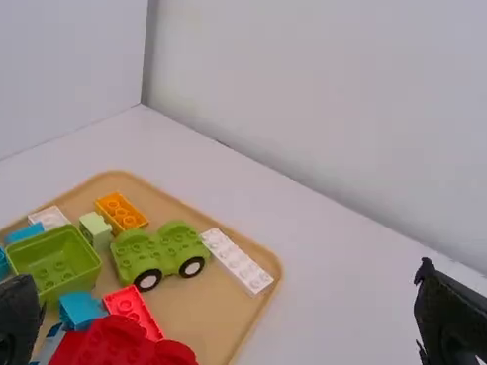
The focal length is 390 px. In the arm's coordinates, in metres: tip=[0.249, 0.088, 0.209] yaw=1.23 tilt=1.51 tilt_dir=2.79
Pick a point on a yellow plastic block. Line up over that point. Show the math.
Yellow plastic block: pixel (117, 211)
Spot straight below the gripper: below the image
Error right in the image: about -0.082 m
Error up in the image: about 0.282 m
Image right, in the arm's axes = (cos(yaw), sin(yaw)) = (cos(1.23), sin(1.23)) = (0.334, 0.942)
Image up, in the arm's axes = (-sin(yaw), cos(yaw)) = (-0.942, 0.334)
Move = error right * image right + error up * image up = -0.082 * (0.334, 0.942) + 0.282 * (-0.942, 0.334) = (-0.293, 0.017) m
Target = tip + move = (0.249, 0.088) + (-0.293, 0.017) = (-0.044, 0.105) m
Distance to move = sqrt((-0.293)^2 + 0.017^2) = 0.293 m
Already lined up (within 0.02 m)? 0.293 >= 0.02, so no
